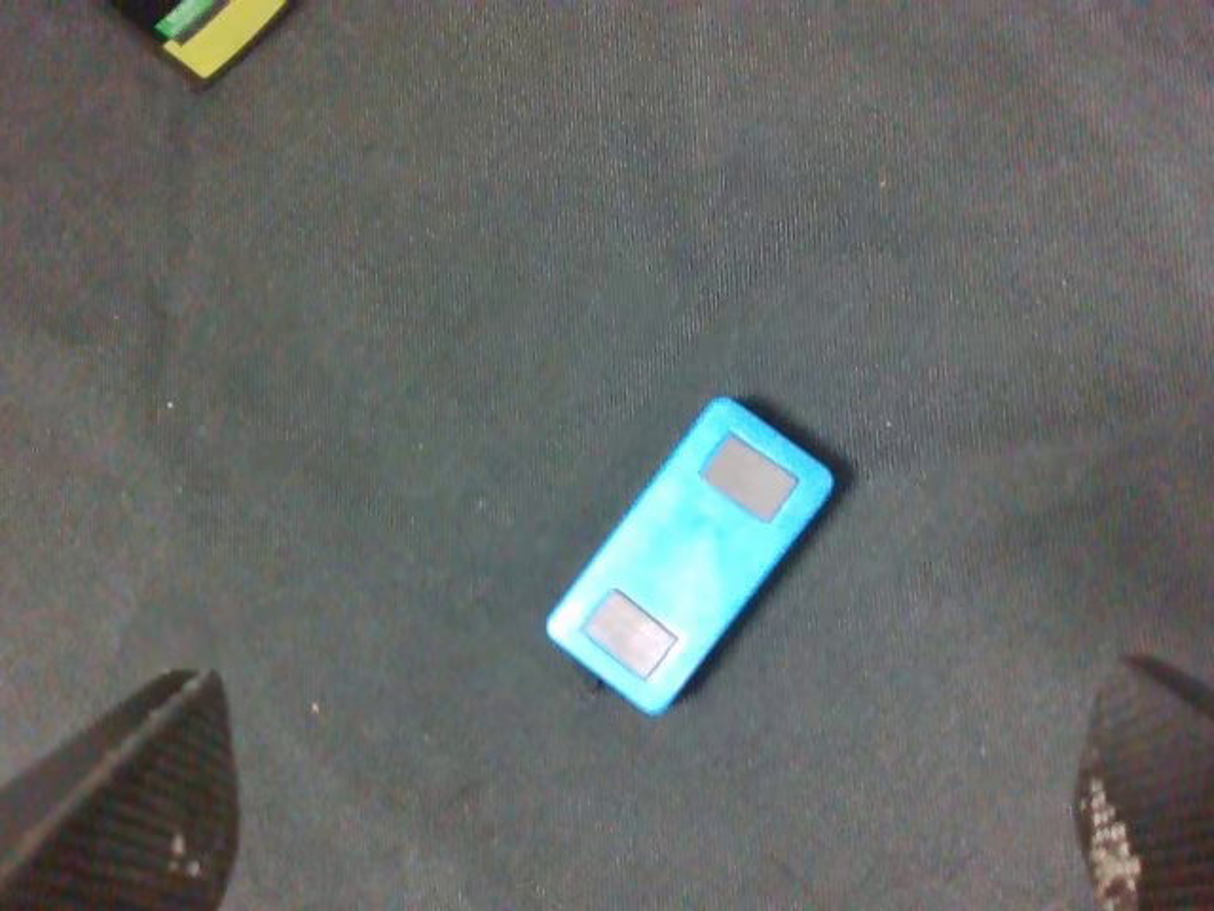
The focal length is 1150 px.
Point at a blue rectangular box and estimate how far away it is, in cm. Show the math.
Position in the image: (693, 551)
Opposite edges: (595, 678), (784, 433)
Apparent size = √((784 - 595)² + (678 - 433)²) = 309 px
True size ≈ 11.2 cm
Distance = focal length · true size / apparent size = 1150 · 11.2 / 309 = 41.7 cm
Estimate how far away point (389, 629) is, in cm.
45.7
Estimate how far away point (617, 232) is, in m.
0.45
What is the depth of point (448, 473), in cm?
45.8
